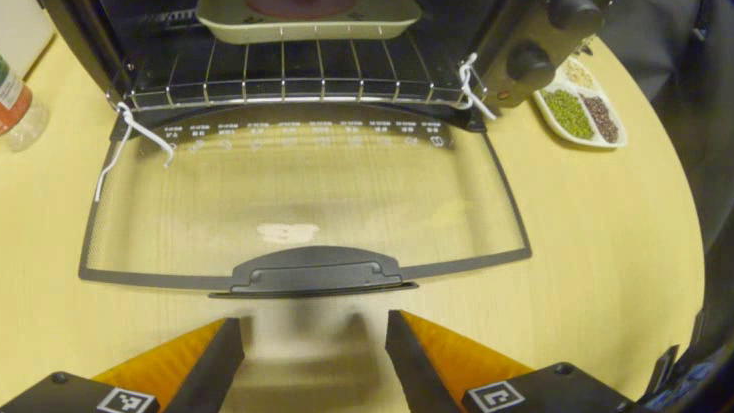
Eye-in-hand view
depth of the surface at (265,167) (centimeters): 20.7
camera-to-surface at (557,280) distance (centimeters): 21.7
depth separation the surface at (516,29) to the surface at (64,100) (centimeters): 2.7
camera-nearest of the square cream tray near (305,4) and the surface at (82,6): surface at (82,6)
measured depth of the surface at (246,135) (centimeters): 21.3
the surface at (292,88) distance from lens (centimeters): 18.1
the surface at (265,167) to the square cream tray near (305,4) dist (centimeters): 13.6
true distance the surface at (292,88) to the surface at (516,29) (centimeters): 15.5
